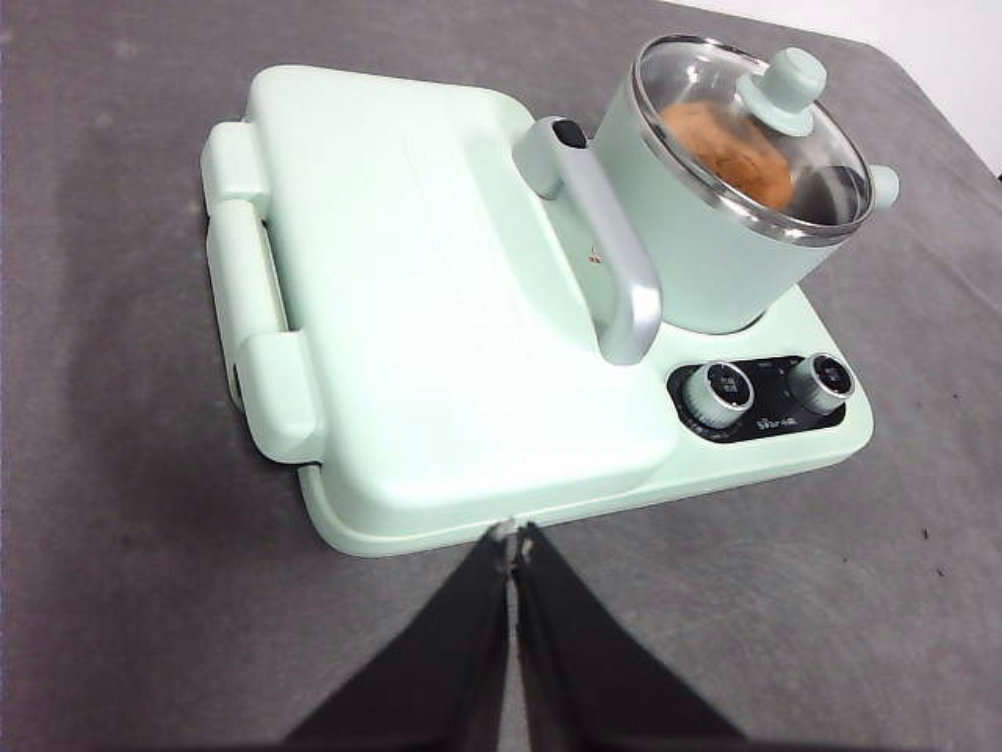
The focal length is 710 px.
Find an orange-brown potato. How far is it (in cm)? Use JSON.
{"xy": [724, 144], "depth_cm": 40.3}
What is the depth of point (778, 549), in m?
0.433
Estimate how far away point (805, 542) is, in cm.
44.4
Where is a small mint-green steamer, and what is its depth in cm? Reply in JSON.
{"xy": [705, 235], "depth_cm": 37.0}
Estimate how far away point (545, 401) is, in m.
0.310
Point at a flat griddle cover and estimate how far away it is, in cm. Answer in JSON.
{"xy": [425, 282], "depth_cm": 32.3}
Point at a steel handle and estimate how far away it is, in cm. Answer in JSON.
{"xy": [603, 235], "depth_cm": 33.7}
